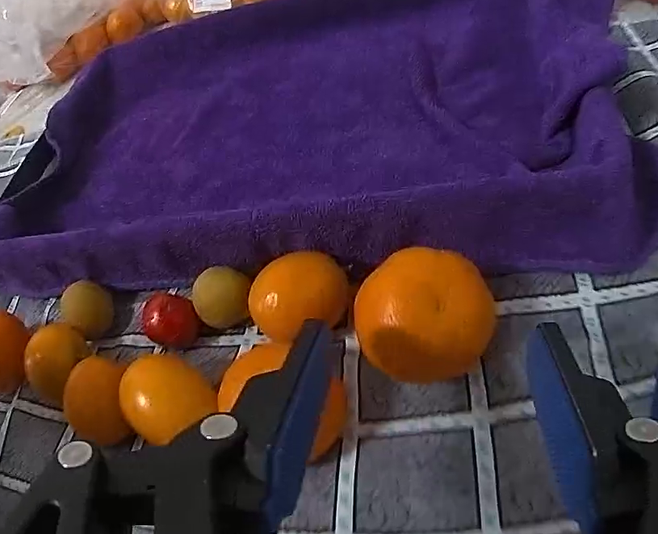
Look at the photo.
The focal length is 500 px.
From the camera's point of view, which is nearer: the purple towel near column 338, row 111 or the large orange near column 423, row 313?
the large orange
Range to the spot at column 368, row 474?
~14.6 centimetres
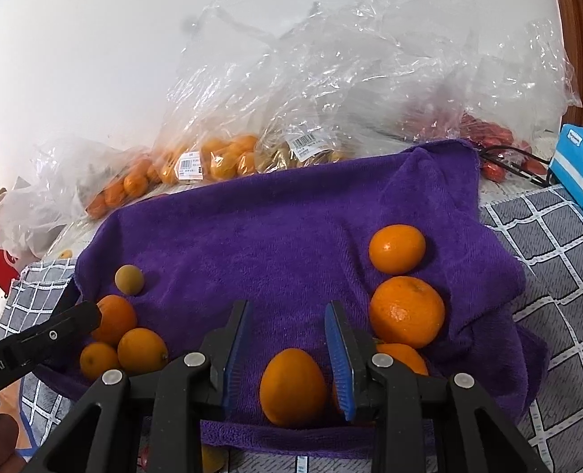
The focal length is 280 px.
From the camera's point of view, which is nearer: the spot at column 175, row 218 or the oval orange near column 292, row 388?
the oval orange near column 292, row 388
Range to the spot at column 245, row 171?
~31.6 centimetres
